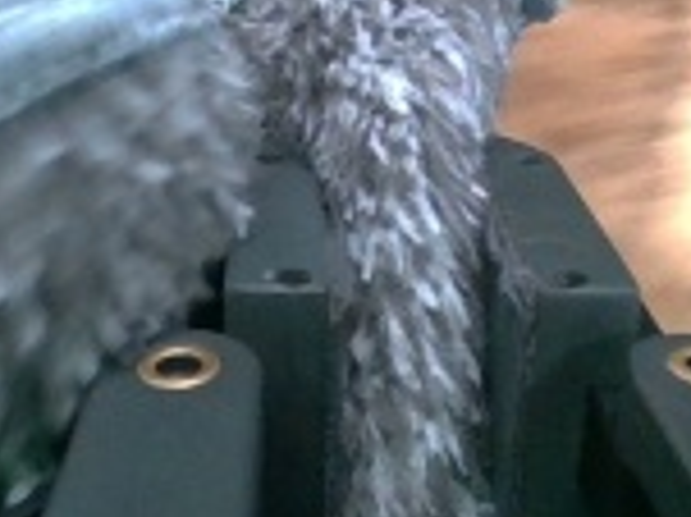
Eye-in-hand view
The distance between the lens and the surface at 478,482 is 0.088 m.
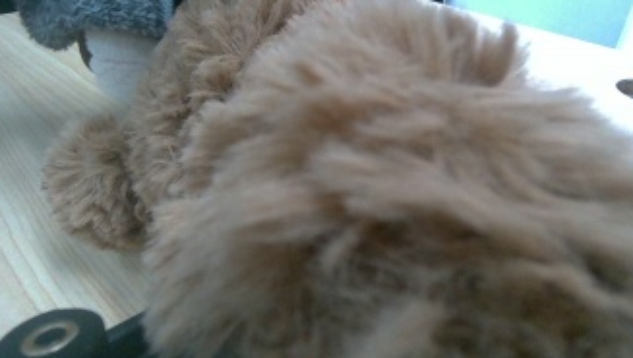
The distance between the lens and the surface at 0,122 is 0.292 m.
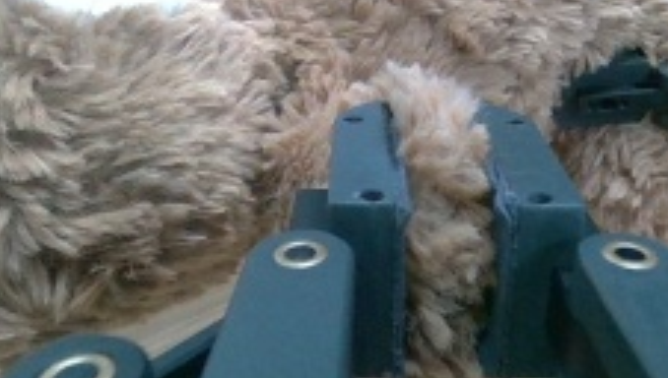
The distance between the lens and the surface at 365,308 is 0.088 m.
